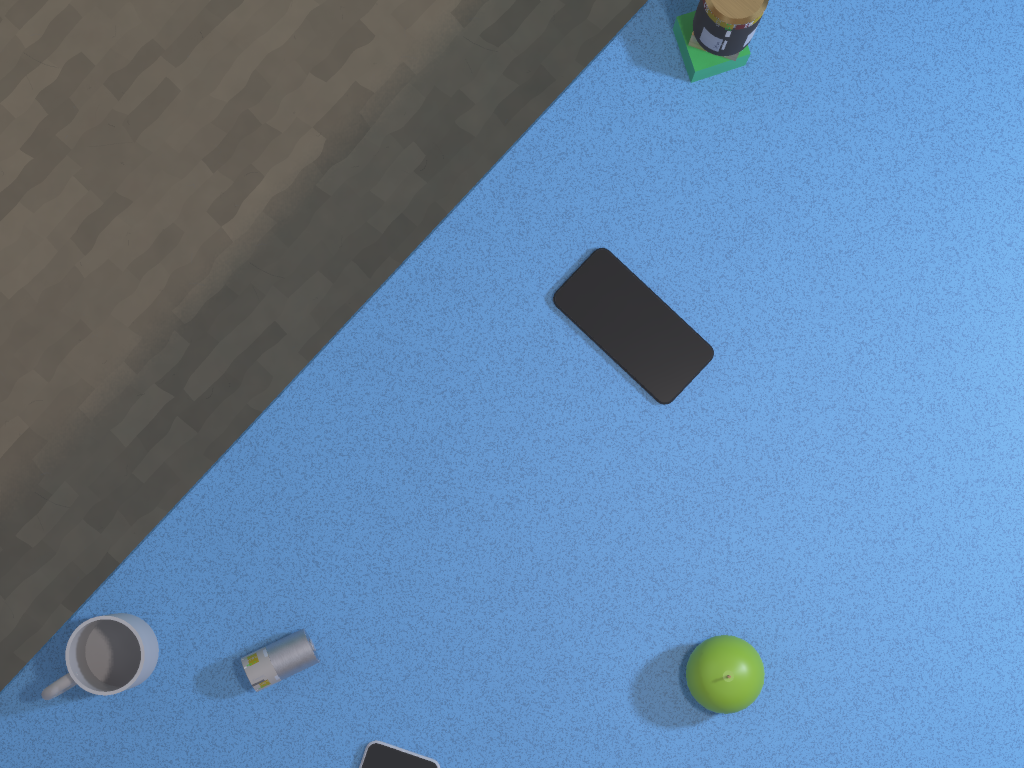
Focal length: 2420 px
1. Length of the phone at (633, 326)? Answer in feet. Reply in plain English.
Judging from the image, the phone at (633, 326) is about 0.5 feet long.
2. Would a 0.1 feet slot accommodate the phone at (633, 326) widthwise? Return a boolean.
False
